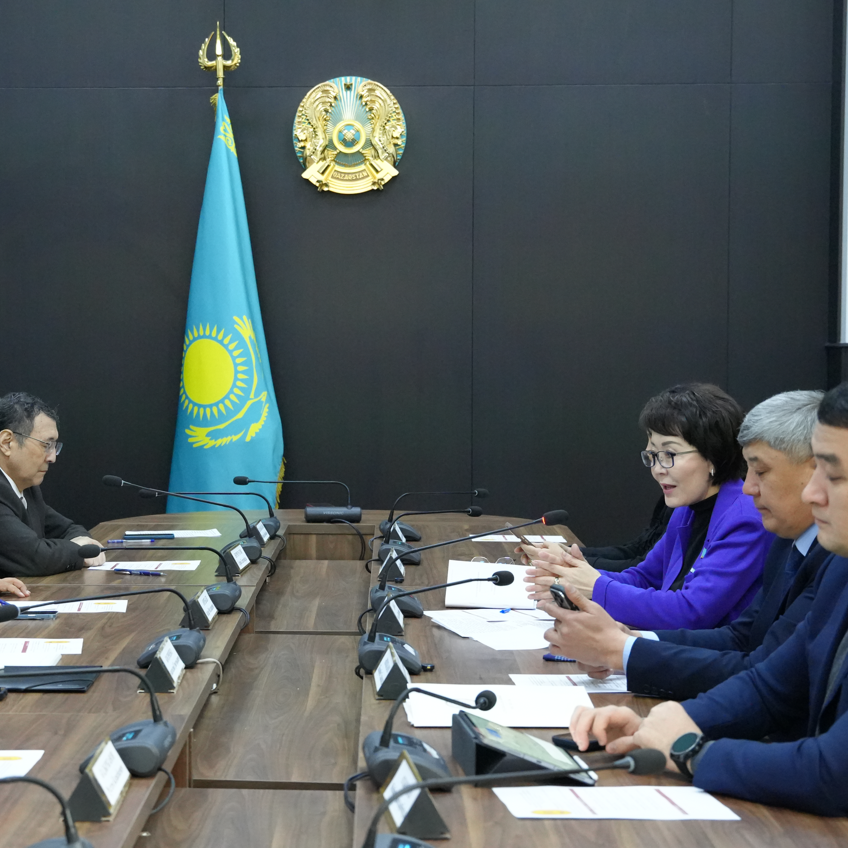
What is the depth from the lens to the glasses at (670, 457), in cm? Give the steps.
Edge pixels: (640, 452), (698, 452)
Actual size parallel to the image plane: about 13.7 cm
Size in the image = 698 - 640 = 58 px
Focal length: about 2120 px
Distance from the camera = focal length * actual size / size in the image = 2120 * 13.7 / 58 = 500.8 cm
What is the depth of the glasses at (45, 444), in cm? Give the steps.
Edge pixels: (12, 430), (62, 451)
Actual size parallel to the image plane: about 15.2 cm
Size in the image = sqrt((62 - 12)^2 + (451 - 430)^2) = 54 px
Distance from the camera = focal length * actual size / size in the image = 2120 * 15.2 / 54 = 596.7 cm
